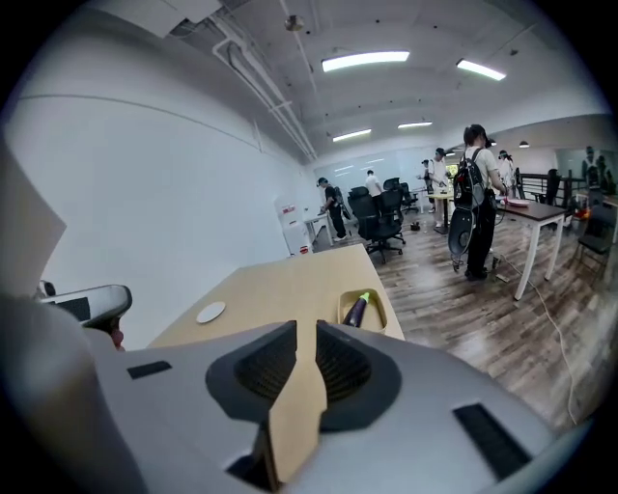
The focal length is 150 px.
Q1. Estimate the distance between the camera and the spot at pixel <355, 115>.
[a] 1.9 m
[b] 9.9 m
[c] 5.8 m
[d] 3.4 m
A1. [d] 3.4 m

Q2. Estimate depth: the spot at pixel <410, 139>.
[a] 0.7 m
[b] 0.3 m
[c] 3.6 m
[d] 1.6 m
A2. [c] 3.6 m

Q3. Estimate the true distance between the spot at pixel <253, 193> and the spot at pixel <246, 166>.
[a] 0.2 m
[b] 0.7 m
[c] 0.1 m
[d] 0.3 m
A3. [d] 0.3 m

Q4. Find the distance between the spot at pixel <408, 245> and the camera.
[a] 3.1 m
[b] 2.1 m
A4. [b] 2.1 m

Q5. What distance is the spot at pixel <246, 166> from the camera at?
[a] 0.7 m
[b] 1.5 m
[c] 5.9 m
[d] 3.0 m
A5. [b] 1.5 m

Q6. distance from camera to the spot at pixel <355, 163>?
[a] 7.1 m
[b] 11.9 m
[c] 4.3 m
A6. [c] 4.3 m

